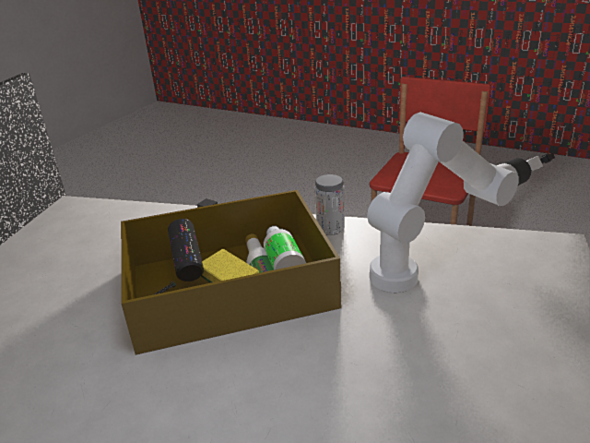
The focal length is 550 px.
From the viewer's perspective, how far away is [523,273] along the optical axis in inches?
45.55

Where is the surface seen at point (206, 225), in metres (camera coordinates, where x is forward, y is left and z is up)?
(1.259, 0.203, -0.009)

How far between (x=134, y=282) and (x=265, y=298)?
31.7cm

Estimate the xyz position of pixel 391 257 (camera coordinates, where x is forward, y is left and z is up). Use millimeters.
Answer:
(1105, -193, -71)

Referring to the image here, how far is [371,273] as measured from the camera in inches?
45.04

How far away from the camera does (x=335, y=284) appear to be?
1.061 meters

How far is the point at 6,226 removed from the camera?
1.397m

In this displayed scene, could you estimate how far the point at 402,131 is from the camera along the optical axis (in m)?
2.785

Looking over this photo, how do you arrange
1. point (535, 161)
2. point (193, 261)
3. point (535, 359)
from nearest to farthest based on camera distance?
1. point (535, 359)
2. point (193, 261)
3. point (535, 161)

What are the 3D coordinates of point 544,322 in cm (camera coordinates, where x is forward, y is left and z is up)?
(102.5, -46.3, -18.7)

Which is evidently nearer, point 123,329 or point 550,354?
point 550,354

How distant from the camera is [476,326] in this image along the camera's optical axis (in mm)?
1028

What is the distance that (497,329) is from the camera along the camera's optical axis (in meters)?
1.018

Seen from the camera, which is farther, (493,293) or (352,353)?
(493,293)

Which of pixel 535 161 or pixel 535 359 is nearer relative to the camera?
pixel 535 359

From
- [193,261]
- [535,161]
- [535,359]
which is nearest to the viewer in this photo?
[535,359]

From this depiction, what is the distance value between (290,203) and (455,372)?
1.782 feet

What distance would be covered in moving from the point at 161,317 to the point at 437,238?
0.660 m

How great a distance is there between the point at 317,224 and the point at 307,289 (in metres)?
0.157

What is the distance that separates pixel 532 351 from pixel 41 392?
2.800 ft

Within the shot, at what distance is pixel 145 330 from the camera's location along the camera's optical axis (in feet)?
3.260

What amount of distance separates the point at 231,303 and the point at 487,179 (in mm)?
579

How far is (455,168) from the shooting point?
110.3 cm
